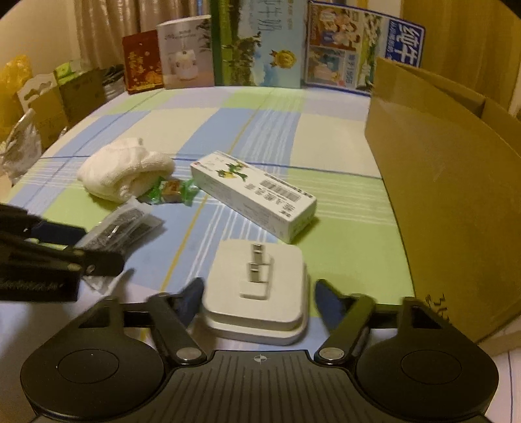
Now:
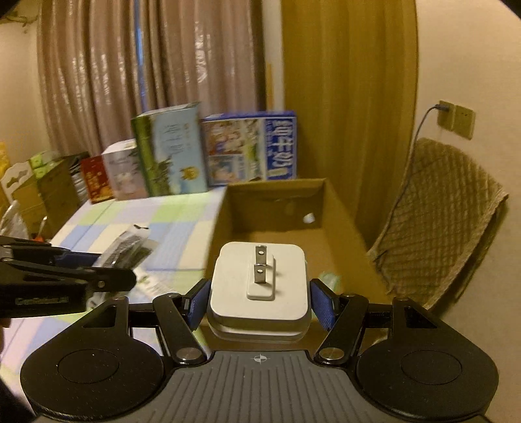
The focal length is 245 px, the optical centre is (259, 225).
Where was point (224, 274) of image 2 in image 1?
moved
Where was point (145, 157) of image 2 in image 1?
[222, 30]
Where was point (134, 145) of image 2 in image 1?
[207, 16]
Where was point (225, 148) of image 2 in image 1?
[335, 39]
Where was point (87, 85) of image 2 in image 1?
out of view
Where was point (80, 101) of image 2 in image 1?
[122, 10]
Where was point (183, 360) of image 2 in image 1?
on the gripper
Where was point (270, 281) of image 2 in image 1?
moved
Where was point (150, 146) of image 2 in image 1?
[232, 17]
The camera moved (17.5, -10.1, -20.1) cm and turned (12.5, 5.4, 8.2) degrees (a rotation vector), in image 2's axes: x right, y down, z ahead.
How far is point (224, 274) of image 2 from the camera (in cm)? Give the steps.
Same point in image 1: it moved, so can't triangulate
Depth ≈ 12.9 cm
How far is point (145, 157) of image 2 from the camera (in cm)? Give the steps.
Same point in image 1: (222, 30)
Lens distortion: too large to triangulate
Depth ≈ 67.2 cm
